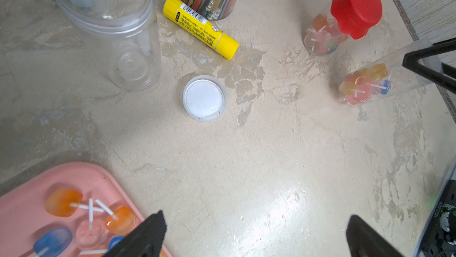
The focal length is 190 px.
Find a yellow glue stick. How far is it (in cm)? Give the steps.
Position in the image: (200, 26)
Edges: (194, 36), (206, 19)
Span in the image = √((206 − 194)² + (36 − 19)²) = 21 px
Physical span ≈ 2.5 cm
Distance from the camera = focal length × physical span / span in the image = 190 × 2.5 / 21 = 22.6 cm
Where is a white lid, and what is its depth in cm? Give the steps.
Position in the image: (204, 98)
Edges: (191, 79), (215, 118)
Span in the image = √((215 − 191)² + (118 − 79)²) = 46 px
Physical span ≈ 5.5 cm
Distance from the camera = focal length × physical span / span in the image = 190 × 5.5 / 46 = 22.7 cm
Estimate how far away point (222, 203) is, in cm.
22.9
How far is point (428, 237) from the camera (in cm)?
36.3
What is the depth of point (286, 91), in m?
0.298
